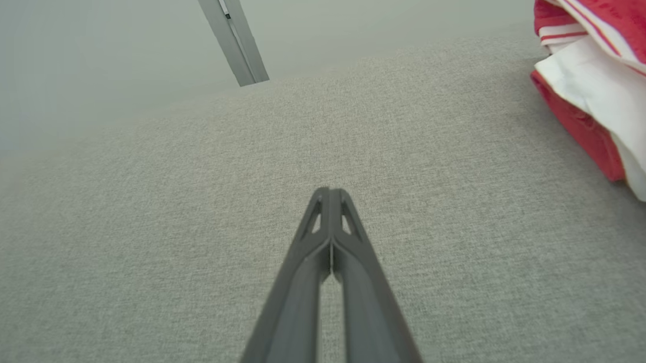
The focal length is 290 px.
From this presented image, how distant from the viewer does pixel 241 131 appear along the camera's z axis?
295 mm

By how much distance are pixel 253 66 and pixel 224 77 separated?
7.7cm

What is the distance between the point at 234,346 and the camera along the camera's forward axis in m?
0.152

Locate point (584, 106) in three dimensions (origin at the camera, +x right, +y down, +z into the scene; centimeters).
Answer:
(14.3, -4.1, 15.5)

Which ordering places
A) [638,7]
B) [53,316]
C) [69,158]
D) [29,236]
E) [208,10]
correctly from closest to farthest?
[638,7] → [53,316] → [29,236] → [69,158] → [208,10]

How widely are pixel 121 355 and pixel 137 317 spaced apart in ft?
0.067

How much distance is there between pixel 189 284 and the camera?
183 mm

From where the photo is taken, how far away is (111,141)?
1.243ft

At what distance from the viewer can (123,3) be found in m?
0.561

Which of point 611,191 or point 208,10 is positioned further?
point 208,10

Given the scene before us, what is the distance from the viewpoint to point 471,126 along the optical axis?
0.216 m

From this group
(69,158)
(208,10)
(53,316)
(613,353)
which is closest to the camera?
(613,353)

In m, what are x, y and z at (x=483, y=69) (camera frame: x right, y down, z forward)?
(0.152, -0.106, 0.271)

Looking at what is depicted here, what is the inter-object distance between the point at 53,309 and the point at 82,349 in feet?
0.175

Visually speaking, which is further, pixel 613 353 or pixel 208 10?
pixel 208 10

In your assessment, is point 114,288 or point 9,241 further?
point 9,241

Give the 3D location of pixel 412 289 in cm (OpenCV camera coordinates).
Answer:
(4.5, 5.4, 14.8)

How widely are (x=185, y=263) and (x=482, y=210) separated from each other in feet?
0.622

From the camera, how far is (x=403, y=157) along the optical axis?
210mm

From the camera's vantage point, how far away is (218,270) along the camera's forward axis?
18.4 cm

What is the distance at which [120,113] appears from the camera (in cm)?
73.0

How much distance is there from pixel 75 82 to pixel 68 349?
74.8 cm

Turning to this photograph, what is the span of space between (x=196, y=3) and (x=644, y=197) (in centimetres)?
70.4
